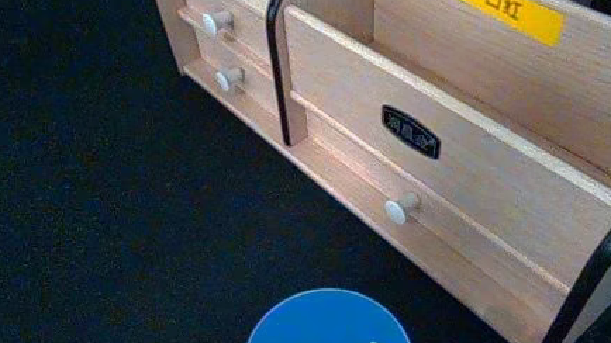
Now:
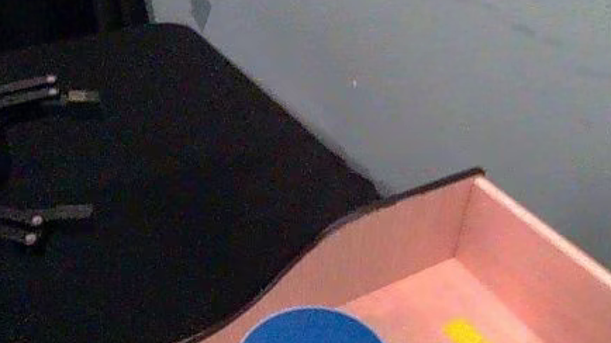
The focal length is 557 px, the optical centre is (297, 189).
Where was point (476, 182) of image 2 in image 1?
out of view
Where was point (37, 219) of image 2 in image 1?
out of view
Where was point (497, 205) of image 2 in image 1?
out of view
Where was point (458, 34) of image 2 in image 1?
out of view
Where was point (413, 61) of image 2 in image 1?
out of view
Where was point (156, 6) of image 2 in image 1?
out of view
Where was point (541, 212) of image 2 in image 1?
out of view
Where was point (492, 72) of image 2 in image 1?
out of view
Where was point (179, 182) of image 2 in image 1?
out of view
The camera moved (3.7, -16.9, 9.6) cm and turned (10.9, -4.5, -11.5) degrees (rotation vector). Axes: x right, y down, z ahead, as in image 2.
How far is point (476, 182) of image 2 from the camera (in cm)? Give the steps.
Same point in image 1: out of view, so can't triangulate
Estimated depth: about 26.8 cm
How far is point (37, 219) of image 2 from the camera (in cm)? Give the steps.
Same point in image 1: out of view, so can't triangulate
Estimated depth: about 27.7 cm
